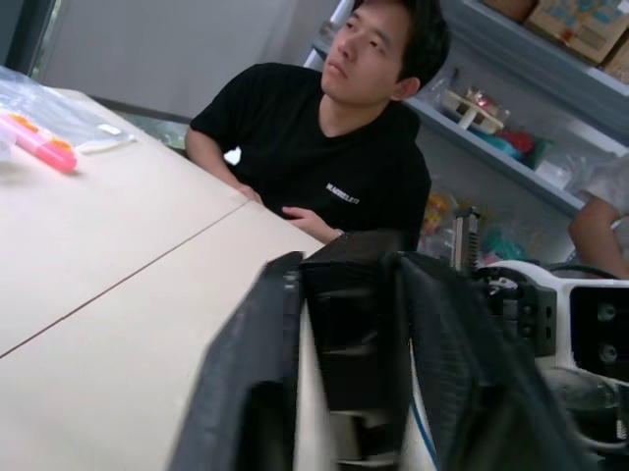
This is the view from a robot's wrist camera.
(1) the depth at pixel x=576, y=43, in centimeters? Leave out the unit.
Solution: 128.7
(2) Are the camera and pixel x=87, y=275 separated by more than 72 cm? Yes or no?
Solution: no
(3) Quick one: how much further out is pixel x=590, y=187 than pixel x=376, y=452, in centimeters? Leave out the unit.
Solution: 102.6
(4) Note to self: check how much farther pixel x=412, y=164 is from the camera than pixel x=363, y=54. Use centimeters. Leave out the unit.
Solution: 16.1
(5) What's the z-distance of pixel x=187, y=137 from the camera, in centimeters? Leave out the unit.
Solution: 89.7
